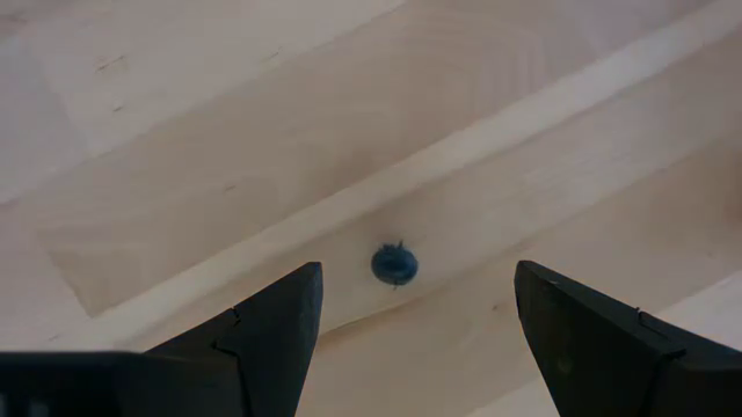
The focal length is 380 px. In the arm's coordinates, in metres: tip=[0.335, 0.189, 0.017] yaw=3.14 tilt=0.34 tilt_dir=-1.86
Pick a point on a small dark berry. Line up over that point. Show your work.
Small dark berry: at (394, 264)
Going straight down, the gripper lands at: (396, 264)
Error right in the picture ≈ 0.000 m
Error up in the picture ≈ 0.000 m
Picture right, in the arm's axes = (cos(yaw), sin(yaw)) = (cos(3.14), sin(3.14)) = (-1.000, 0.002)
Picture up, in the arm's axes = (-sin(yaw), cos(yaw)) = (-0.002, -1.000)
Move = error right · picture right + error up · picture up = 0.000 · (-1.000, 0.002) + 0.000 · (-0.002, -1.000) = (0.000, 0.000) m
New position = tip + move = (0.335, 0.189) + (0.000, 0.000) = (0.335, 0.189) m
Distance to move = √(0.000² + 0.000²) = 0.000 m
Lined up before the move (within 0.02 m)? 0.000 < 0.02, so yes
